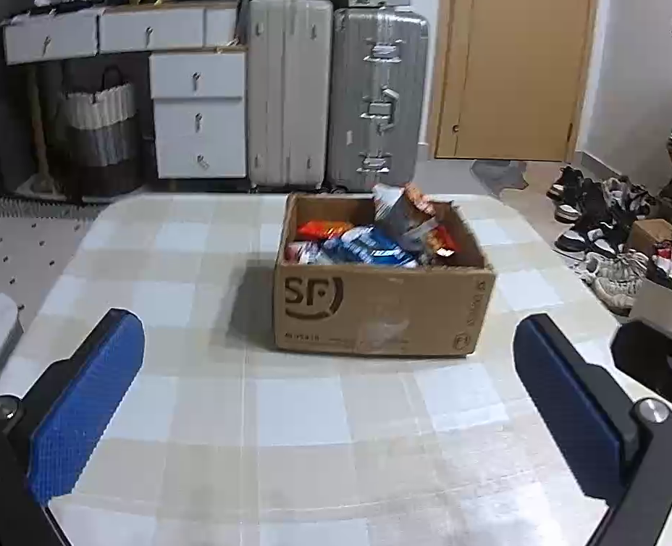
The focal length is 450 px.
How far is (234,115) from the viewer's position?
1833mm

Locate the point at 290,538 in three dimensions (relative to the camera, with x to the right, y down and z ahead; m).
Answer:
(-0.035, 0.218, 0.314)

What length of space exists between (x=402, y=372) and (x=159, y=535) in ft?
1.012

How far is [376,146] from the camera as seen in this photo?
2024mm

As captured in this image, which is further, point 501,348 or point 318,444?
point 501,348

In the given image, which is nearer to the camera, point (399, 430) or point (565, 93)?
point (399, 430)

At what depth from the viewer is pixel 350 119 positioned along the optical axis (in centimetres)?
193.6

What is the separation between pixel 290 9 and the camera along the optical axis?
1611 millimetres

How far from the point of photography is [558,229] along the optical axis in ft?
6.593

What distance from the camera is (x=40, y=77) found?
165.0cm

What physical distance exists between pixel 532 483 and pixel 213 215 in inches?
26.05

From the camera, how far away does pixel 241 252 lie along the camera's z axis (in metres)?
0.688

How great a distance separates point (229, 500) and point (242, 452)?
0.059m

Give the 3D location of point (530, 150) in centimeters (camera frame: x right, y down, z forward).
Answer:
(135.7, -80.0, 280.6)

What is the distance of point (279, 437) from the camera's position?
0.414 metres

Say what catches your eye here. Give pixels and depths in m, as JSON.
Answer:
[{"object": "table", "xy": [211, 455], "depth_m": 0.383}]

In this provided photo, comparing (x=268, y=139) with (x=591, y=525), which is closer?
(x=591, y=525)

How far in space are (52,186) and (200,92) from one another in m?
0.963
